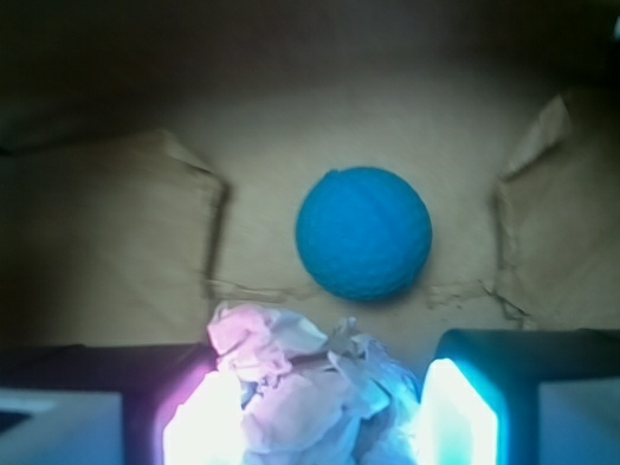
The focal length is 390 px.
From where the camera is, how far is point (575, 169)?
0.124m

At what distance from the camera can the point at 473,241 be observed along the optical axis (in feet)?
0.431

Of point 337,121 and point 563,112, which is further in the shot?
point 337,121

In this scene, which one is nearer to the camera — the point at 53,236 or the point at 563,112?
the point at 563,112

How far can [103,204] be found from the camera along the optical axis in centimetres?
14.4

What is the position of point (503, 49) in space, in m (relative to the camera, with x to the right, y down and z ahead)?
(0.066, -0.062, 0.128)

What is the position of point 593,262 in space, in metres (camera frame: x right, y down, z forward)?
(0.094, 0.010, 0.124)

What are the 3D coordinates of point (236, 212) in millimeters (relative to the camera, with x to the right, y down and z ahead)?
(-27, -7, 142)

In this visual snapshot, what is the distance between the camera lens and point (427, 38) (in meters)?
0.129

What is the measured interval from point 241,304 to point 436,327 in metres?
0.067

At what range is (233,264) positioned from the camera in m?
0.140

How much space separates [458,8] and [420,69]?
2.3 centimetres

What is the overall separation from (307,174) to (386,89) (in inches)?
1.63

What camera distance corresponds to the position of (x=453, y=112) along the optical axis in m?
0.136

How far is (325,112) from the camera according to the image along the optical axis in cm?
14.1

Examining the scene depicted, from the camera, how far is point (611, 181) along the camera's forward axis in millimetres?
124

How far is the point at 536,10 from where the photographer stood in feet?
0.369

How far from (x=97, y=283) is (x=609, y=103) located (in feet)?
0.630

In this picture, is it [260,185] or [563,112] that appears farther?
[260,185]

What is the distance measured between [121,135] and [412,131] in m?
0.107

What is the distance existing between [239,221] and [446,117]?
8.2cm
